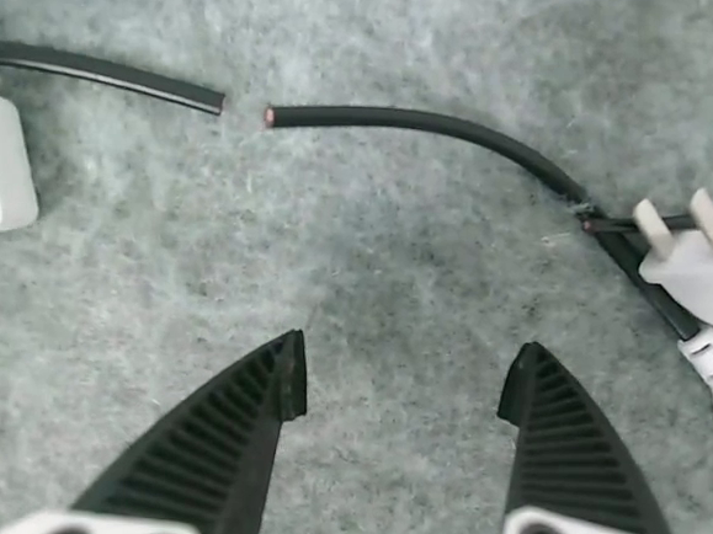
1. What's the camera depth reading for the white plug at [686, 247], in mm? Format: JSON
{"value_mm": 130}
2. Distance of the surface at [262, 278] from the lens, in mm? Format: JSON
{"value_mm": 138}
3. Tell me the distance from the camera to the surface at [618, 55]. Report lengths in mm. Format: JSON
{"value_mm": 136}
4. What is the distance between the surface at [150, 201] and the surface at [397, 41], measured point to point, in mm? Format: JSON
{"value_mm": 70}
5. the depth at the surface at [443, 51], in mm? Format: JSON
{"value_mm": 133}
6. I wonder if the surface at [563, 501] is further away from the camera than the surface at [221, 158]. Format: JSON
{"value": false}
